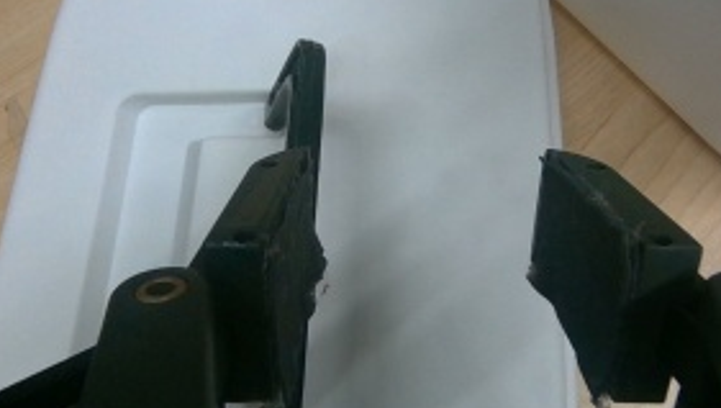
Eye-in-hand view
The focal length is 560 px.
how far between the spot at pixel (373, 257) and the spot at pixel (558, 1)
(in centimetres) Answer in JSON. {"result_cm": 12.3}
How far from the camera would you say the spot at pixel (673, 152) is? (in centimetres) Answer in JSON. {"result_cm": 18.4}
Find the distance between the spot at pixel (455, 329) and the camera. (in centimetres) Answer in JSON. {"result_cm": 15.9}
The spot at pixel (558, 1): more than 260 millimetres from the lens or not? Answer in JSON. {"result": false}
